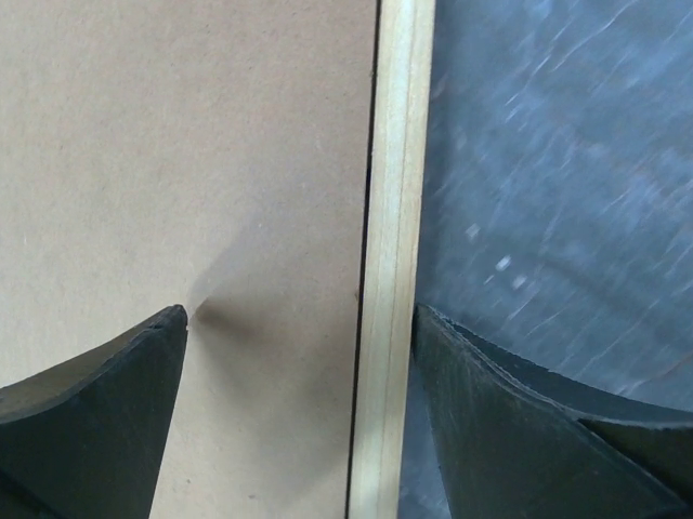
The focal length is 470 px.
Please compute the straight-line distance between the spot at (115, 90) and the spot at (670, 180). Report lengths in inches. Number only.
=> 7.1
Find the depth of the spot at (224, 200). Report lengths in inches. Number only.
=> 6.3
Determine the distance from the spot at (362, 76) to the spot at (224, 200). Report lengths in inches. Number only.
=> 2.4
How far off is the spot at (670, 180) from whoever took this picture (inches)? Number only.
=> 5.6
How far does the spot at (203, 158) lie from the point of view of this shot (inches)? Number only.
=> 6.3
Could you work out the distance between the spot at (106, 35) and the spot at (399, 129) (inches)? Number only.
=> 4.4
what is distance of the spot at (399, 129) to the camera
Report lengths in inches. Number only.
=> 5.6
